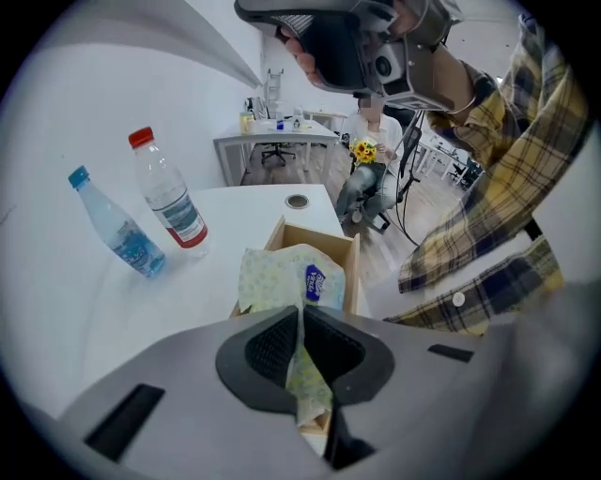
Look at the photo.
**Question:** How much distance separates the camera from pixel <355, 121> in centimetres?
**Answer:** 94.2 cm.

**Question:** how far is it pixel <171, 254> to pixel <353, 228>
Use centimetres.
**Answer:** 146.4 cm.

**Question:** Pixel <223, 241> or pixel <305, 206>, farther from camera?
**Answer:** Pixel <305, 206>.

